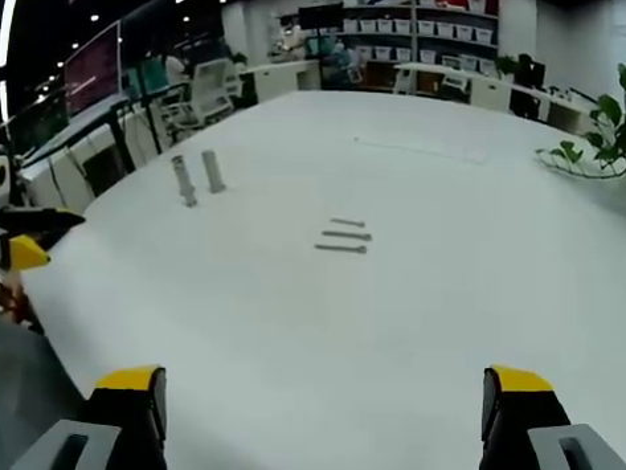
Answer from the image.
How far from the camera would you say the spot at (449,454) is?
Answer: 4.7 inches
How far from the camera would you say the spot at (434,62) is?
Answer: 147.7 inches
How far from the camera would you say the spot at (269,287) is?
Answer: 9.9 inches
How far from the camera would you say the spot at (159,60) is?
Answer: 56.5 inches
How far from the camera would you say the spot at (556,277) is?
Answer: 8.5 inches
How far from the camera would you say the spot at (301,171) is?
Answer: 17.3 inches
